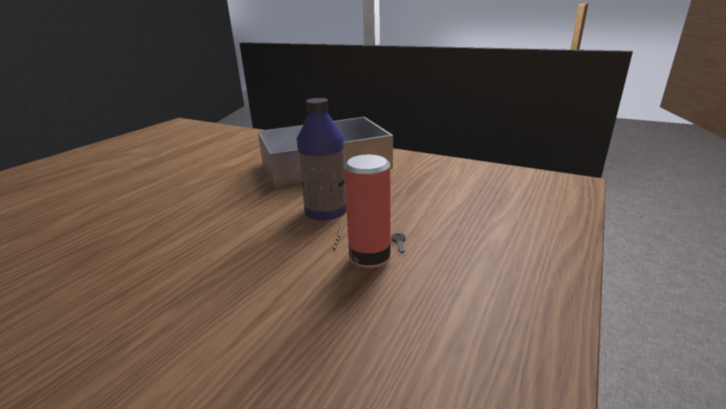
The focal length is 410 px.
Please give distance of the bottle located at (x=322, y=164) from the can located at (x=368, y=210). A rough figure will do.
6 inches
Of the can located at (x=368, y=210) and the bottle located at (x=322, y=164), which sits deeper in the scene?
the bottle
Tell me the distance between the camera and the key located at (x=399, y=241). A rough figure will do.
22 inches
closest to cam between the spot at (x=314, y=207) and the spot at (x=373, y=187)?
the spot at (x=373, y=187)
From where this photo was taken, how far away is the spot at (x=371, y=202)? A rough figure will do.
18 inches
